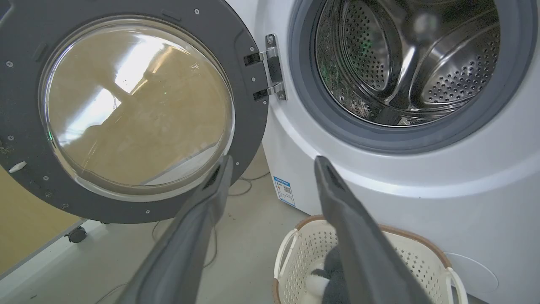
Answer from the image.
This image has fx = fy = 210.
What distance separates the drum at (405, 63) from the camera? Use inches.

Approximately 24 inches.

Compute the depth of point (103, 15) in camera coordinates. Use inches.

11 inches or so.

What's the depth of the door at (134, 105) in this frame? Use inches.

13 inches.

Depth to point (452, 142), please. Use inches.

12 inches, roughly.

